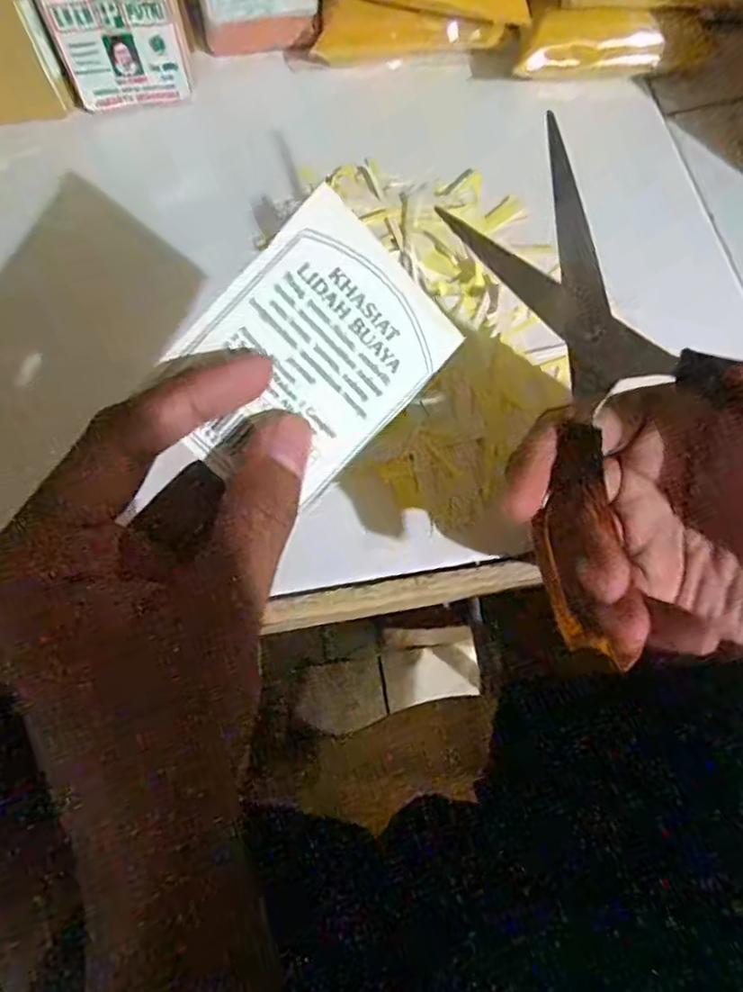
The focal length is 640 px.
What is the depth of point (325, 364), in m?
0.18
